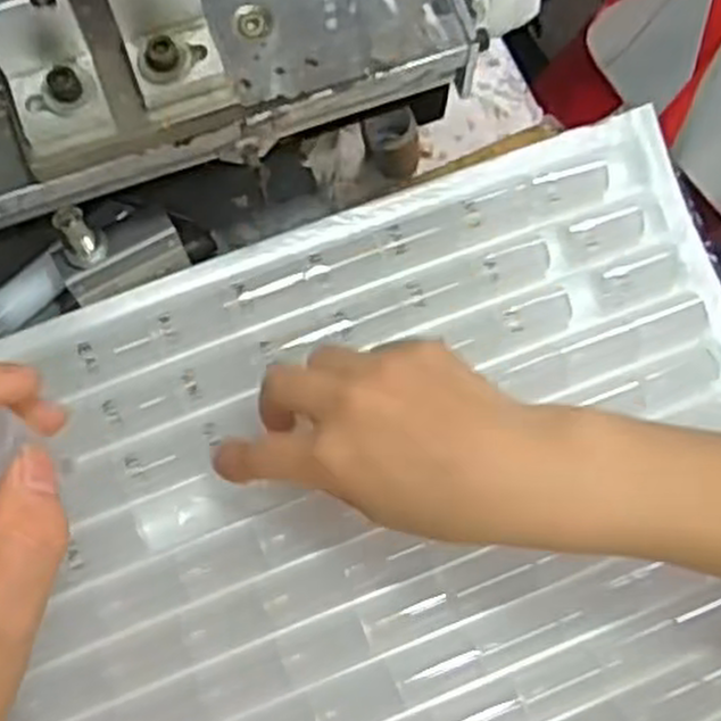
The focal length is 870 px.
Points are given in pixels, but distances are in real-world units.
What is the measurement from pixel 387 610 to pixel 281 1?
252 millimetres

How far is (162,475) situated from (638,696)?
0.775ft

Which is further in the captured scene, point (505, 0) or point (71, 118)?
point (505, 0)

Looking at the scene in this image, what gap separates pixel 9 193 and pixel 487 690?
0.28 metres

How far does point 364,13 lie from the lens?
14.15 inches

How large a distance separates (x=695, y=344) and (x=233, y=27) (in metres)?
0.25

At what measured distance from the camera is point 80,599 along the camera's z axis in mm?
374

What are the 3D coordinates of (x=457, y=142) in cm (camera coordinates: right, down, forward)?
(6.2, -13.5, 58.7)

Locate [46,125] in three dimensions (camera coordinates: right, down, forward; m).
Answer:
(-0.111, -0.080, 0.323)

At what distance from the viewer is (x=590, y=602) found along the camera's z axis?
375 mm

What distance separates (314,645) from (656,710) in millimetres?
153

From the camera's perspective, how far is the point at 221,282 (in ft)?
1.36

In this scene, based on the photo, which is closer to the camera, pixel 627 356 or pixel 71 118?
pixel 71 118

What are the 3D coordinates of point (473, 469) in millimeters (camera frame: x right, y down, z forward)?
(39, 39, 298)

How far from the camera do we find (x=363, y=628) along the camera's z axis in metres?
0.38

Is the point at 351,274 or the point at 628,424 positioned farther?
the point at 351,274

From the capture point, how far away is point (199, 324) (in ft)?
1.34

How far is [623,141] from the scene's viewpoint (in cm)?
44.5

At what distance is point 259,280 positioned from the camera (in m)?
0.41

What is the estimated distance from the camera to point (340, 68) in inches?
13.85

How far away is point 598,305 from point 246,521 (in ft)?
0.65
